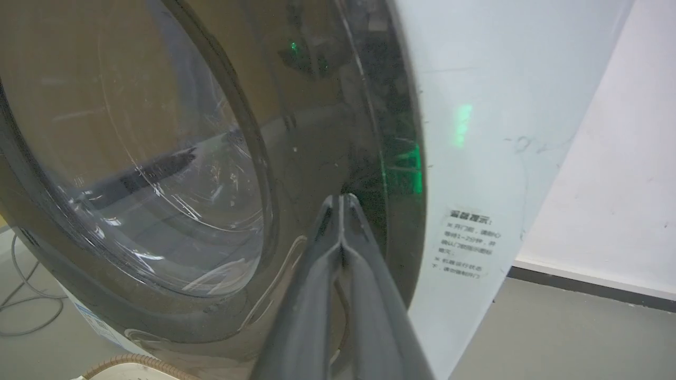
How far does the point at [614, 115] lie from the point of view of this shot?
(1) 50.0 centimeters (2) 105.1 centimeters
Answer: 1
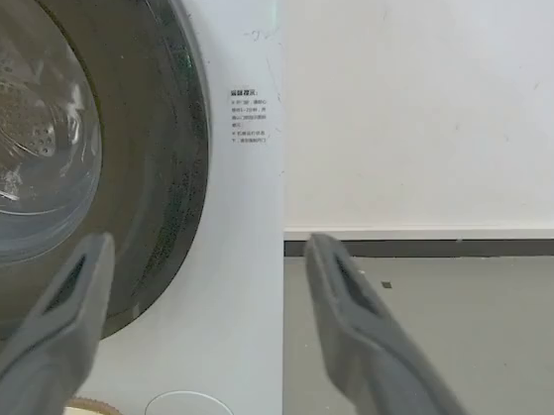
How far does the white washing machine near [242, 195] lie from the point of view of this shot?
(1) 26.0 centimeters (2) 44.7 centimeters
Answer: 2
